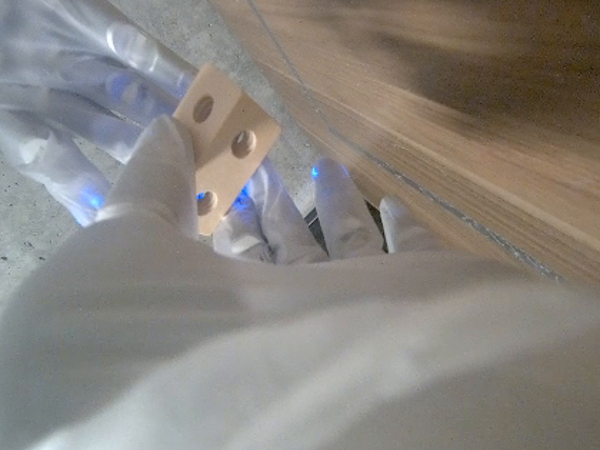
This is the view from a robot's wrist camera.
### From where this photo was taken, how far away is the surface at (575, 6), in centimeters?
10.4 cm

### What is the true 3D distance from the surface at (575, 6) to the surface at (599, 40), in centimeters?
1.3 cm

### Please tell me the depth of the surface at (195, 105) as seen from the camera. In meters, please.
0.129 m

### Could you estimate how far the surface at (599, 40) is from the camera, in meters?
0.105 m

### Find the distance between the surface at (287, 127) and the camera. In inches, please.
28.4 in

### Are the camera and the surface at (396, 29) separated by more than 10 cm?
yes

